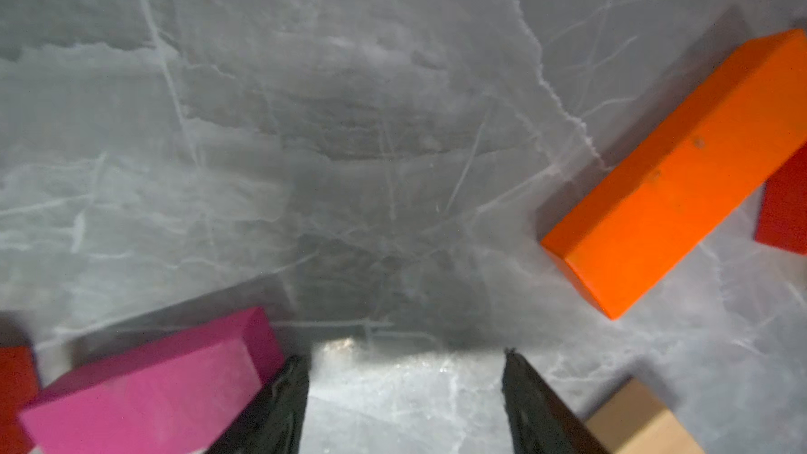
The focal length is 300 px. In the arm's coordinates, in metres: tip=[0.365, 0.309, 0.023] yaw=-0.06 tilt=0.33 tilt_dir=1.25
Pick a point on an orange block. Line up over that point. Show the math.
Orange block: pixel (682, 169)
Going straight down, the gripper lands at: (392, 355)
Gap right in the image ≈ 0.084 m
Gap up in the image ≈ 0.060 m
Image right, in the arm's axes = (cos(yaw), sin(yaw)) = (cos(-0.06), sin(-0.06)) = (0.998, -0.060)
Image up, in the arm's axes = (-sin(yaw), cos(yaw)) = (0.060, 0.998)
Move = gap right × image right + gap up × image up = 0.084 × (0.998, -0.060) + 0.060 × (0.060, 0.998) = (0.087, 0.055) m
Target = tip + move = (0.365, 0.309) + (0.087, 0.055) = (0.452, 0.364) m
Distance to move = √(0.087² + 0.055²) = 0.103 m
Lined up before the move (within 0.02 m)? 0.103 ≥ 0.02, so no
